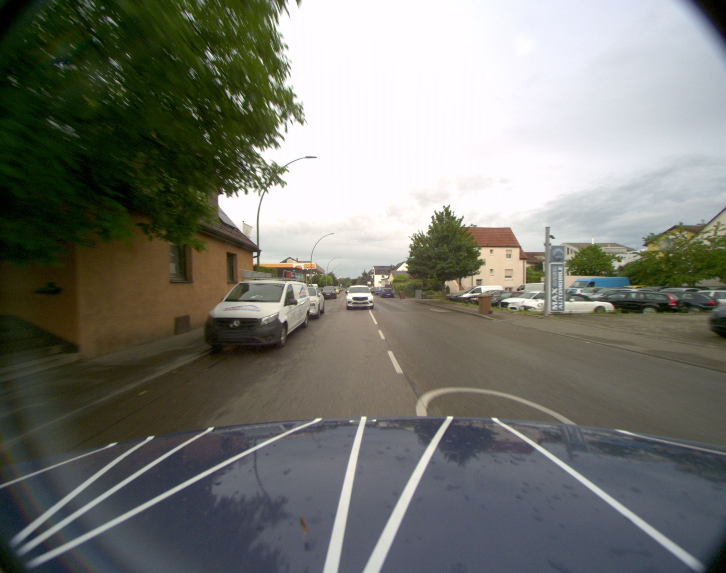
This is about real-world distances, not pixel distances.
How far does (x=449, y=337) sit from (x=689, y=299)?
58.3 feet

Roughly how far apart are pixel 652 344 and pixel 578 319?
552 centimetres

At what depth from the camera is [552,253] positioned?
1299 centimetres

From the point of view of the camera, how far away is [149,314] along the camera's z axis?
7174mm

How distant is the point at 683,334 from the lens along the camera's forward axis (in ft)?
29.6

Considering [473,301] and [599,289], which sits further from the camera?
[599,289]

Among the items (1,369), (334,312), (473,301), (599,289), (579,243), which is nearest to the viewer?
(1,369)

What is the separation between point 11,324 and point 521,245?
45.5 m

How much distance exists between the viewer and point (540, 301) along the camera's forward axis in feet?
49.6

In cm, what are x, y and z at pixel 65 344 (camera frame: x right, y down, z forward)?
(-608, 112, 518)

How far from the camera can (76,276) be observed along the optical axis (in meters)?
5.26

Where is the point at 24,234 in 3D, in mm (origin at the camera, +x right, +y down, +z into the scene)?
(-5012, -816, 3754)

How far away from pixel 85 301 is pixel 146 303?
1622 mm

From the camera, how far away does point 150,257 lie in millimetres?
7222

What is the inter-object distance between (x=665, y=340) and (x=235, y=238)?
56.2ft

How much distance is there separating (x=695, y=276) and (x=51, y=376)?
3806 centimetres

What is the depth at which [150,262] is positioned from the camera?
7223 mm

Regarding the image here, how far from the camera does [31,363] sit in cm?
471

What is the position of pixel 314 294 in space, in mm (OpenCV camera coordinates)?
(-2765, 297, 14134)

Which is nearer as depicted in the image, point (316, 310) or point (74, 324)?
point (74, 324)

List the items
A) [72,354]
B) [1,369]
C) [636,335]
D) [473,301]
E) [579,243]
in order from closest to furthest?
[1,369]
[72,354]
[636,335]
[473,301]
[579,243]

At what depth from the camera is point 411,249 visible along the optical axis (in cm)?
2656

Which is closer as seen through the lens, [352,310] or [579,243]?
[352,310]
